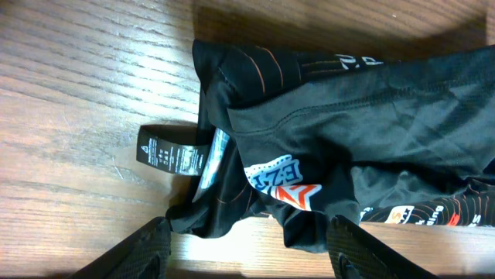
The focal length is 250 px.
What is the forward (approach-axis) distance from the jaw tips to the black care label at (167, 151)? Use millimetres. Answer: 76 millimetres
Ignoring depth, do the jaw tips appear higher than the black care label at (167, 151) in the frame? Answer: no
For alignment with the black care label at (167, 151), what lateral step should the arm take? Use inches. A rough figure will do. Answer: left 2 inches
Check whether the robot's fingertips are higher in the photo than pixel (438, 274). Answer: yes
